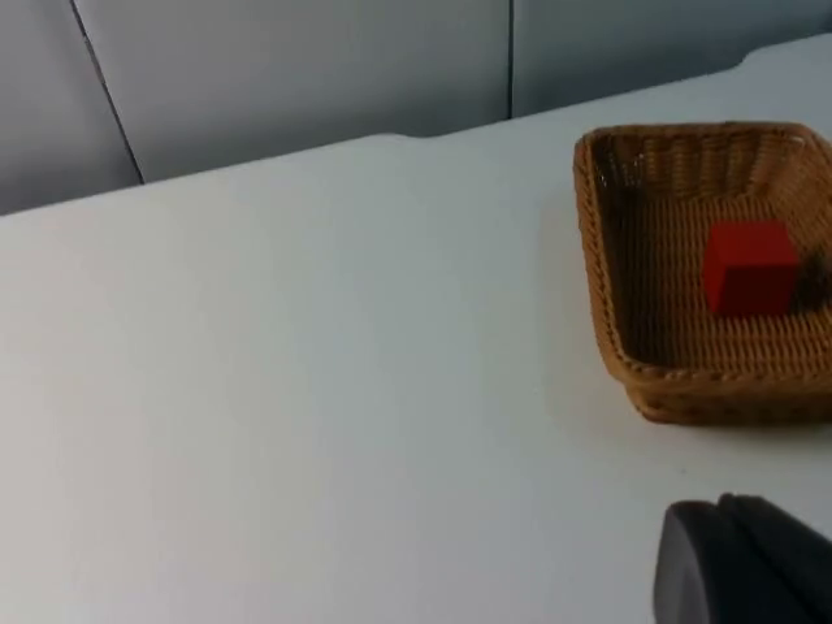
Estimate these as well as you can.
1. right or left: to end up in the horizontal centre of the frame, which way does the basket at (596, 265) move?
Left
2. The gripper's maximum opening is 16 centimetres. Is the cube at (752, 268) narrow enough to go between the fingers? Write 1 for yes and 0 for no.
1
3. To bring the cube at (752, 268) to the basket at (596, 265), should the robot move it toward the left or the right side of the image?
Left
